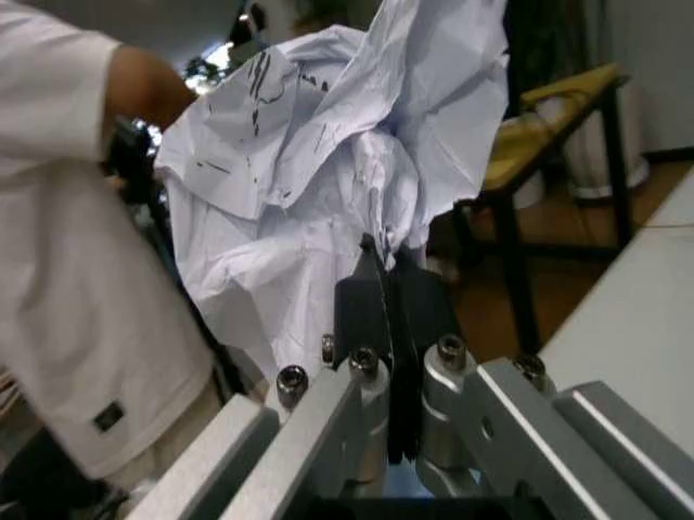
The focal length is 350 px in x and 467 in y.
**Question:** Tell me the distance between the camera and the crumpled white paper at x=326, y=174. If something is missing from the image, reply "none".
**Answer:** Seen from the camera, the crumpled white paper at x=326, y=174 lies at a depth of 0.17 m.

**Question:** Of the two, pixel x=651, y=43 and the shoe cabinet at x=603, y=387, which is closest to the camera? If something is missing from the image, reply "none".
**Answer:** none

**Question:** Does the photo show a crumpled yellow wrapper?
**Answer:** No.

